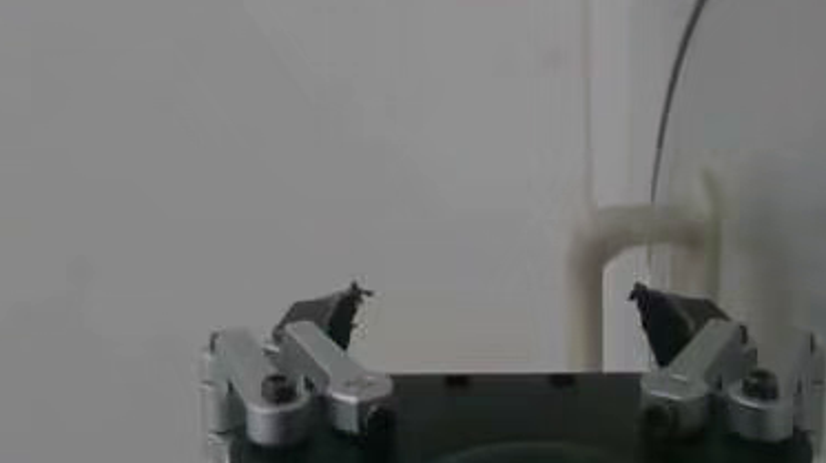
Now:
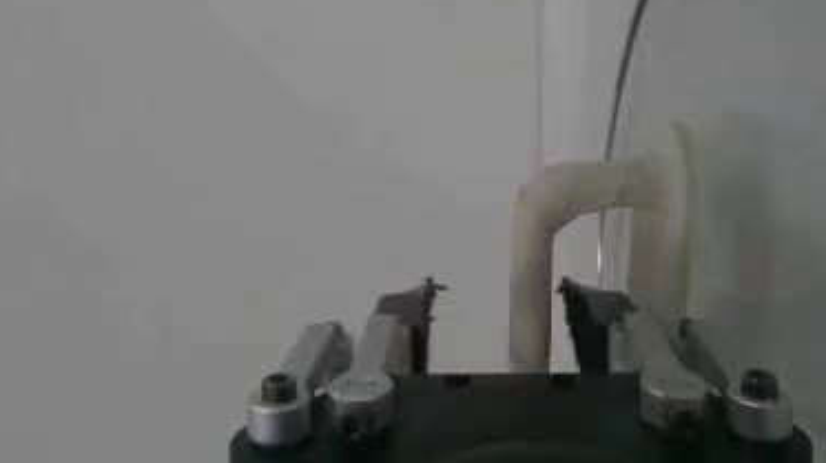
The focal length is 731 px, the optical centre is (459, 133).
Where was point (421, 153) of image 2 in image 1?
[478, 202]
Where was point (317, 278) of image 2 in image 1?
[384, 319]
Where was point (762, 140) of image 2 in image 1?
[775, 188]
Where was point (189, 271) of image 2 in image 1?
[268, 313]
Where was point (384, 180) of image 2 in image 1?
[444, 227]
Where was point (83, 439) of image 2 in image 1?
out of view
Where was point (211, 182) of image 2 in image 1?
[288, 232]
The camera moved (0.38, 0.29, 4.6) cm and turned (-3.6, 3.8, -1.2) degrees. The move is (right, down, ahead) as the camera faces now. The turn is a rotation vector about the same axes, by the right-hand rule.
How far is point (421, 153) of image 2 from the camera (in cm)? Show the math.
In image 1: (478, 202)
Lens distortion: small
Without the rotation = (478, 202) rotated by (3.6, -3.8, 1.2) degrees = (429, 156)
Disparity in x = 429 - 421 = 8 px, too small to triangulate
Depth by eye: about 53.8 cm
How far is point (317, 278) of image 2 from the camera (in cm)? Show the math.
In image 1: (384, 319)
Lens distortion: small
Without the rotation = (384, 319) rotated by (3.6, -3.8, 1.2) degrees = (333, 270)
Disparity in x = 333 - 317 = 16 px
Pixels from centre = 333 - 459 = -126 px
Depth = (focal length * move right - pixels from centre * move ahead) / disparity = (731 * 0.38 - (-126) * 4.6) / 16 = (277.78 - (-579.6)) / 16 = 857.38 / 16 = 53.6 cm
